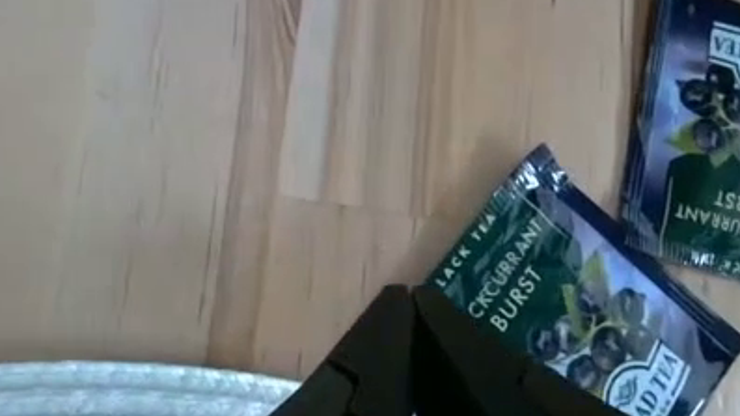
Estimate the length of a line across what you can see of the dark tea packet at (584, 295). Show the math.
Actual size ≈ 7.4 cm
Opposite edges: (481, 210), (707, 396)
Apparent size = √((707 - 481)² + (396 - 210)²) = 293 px
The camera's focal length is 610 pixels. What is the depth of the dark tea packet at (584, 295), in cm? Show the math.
Depth = focal length × actual size / apparent size = 610 × 7.4 / 293 = 15.4 cm
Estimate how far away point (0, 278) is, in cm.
12.1
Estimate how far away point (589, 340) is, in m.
0.14
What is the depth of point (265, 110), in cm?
13.7
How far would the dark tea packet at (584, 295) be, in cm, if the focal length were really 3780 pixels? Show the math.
Depth = focal length × actual size / apparent size = 3780 × 7.4 / 293 = 95.5 cm
